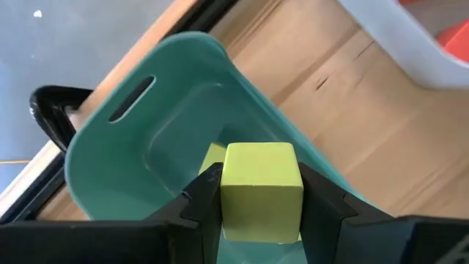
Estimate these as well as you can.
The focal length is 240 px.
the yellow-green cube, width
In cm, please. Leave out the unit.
2.9

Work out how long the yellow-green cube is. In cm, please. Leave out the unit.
4.0

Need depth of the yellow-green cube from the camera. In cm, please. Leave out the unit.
8.1

